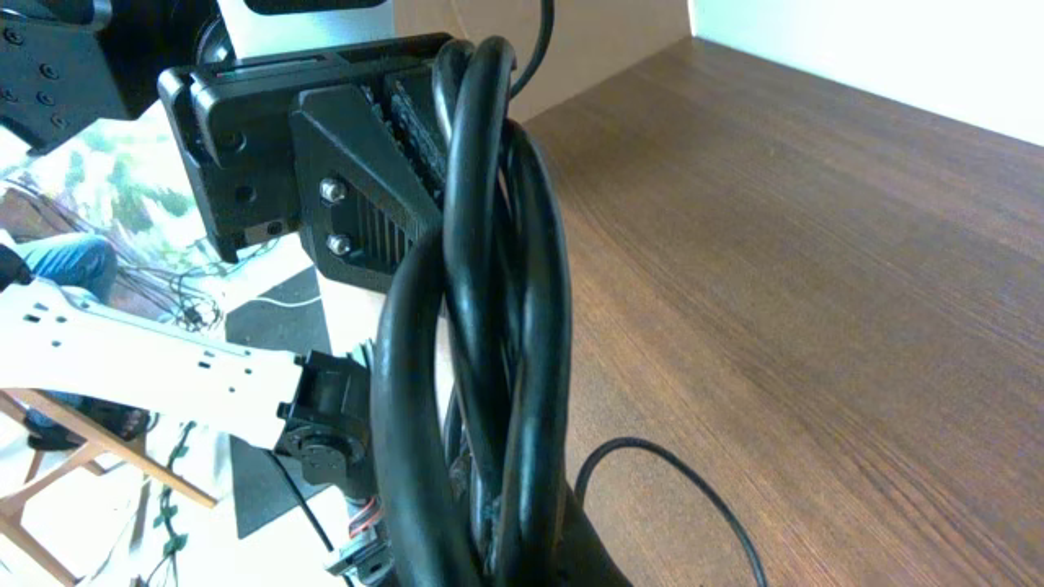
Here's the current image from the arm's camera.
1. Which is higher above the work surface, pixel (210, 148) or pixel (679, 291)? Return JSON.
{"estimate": "pixel (210, 148)"}
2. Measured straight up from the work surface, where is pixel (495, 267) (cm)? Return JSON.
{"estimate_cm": 40.0}
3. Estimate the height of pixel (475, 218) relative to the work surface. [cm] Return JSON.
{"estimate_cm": 40.7}
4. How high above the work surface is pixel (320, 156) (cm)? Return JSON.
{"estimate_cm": 39.4}
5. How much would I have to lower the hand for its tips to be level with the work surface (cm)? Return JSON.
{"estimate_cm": 36.5}
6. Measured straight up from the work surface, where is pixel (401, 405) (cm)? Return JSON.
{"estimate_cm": 40.1}
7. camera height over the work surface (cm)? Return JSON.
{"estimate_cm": 45.2}
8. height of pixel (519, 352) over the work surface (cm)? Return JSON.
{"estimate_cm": 39.2}
